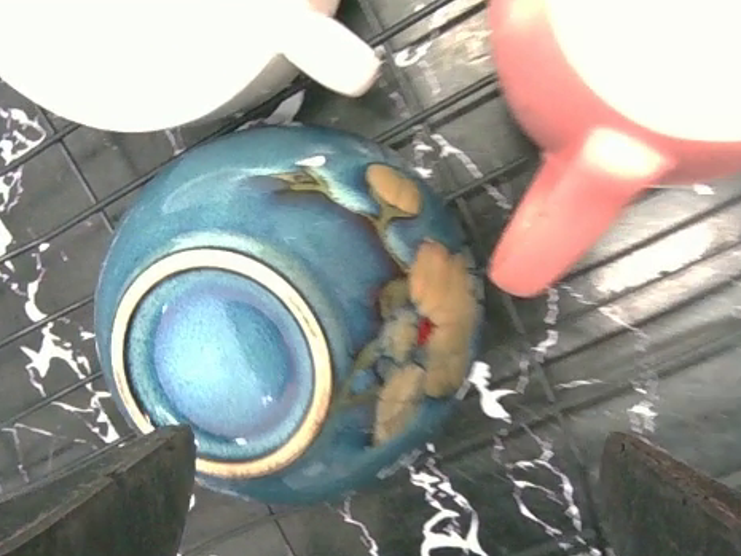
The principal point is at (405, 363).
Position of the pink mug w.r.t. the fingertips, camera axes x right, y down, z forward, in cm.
(4.8, -6.3, -4.4)

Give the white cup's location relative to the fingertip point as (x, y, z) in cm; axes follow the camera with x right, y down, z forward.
(-6.8, -10.0, 2.3)

